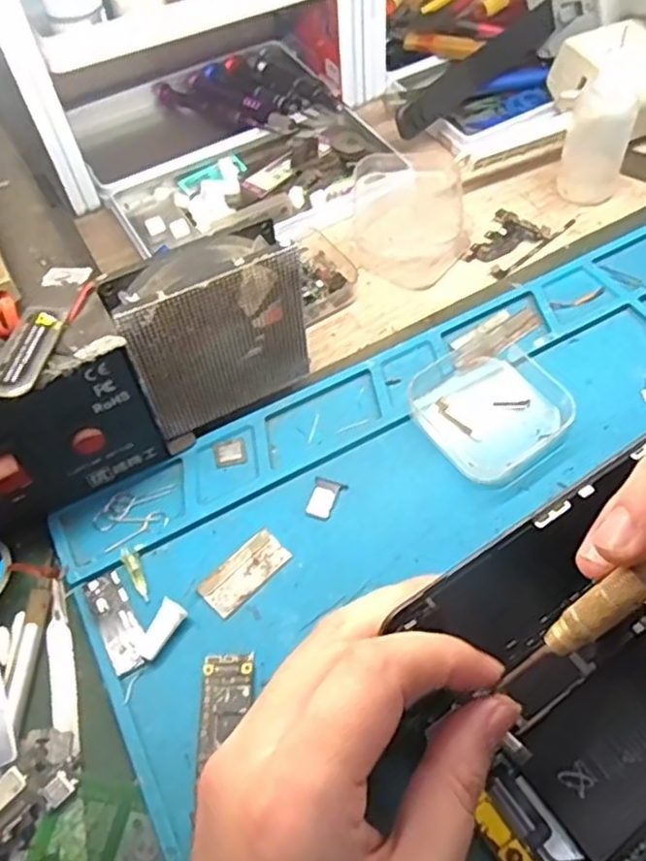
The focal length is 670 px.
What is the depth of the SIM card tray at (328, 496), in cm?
29.7
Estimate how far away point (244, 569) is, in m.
0.28
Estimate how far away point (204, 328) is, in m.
0.29
